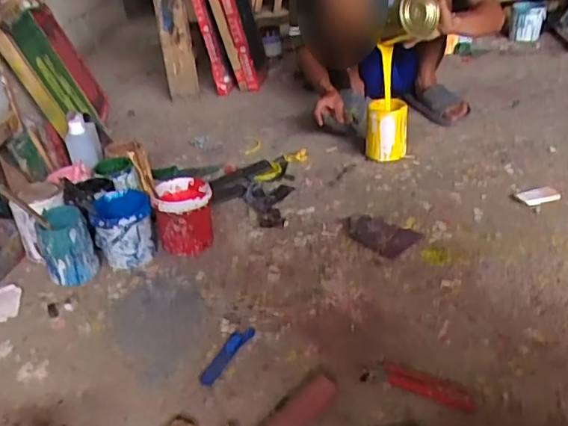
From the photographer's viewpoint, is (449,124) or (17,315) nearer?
(17,315)

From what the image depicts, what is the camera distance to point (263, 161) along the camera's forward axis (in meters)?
1.337

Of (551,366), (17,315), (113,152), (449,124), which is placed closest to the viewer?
(551,366)

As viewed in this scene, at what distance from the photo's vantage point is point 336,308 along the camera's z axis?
95.4 cm

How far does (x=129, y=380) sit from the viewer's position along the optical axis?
0.874 metres

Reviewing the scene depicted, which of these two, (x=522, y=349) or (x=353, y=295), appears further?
(x=353, y=295)

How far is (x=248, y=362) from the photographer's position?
86.3 centimetres

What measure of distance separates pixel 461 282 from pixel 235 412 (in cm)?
43.2

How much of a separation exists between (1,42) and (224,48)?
0.755m

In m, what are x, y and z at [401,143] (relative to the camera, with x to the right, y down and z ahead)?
(0.282, -0.168, 1.387)

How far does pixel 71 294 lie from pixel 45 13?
1.030 m

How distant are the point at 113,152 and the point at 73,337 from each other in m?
0.461

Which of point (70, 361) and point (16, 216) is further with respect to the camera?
point (16, 216)

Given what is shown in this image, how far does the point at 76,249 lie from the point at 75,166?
0.850ft

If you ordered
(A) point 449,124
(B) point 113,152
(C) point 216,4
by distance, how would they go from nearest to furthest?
1. (B) point 113,152
2. (A) point 449,124
3. (C) point 216,4

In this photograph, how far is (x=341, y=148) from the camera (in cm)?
135.4

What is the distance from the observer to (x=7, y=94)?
1.225m

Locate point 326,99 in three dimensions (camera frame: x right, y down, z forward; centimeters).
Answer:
(10.1, -26.8, 135.8)

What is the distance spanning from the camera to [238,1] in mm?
1754

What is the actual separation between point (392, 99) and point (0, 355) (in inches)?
38.83

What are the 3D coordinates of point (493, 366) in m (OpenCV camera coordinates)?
(0.300, 0.220, 0.833)

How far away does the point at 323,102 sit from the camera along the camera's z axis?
1.367 m

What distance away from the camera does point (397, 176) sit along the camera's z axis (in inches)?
47.52
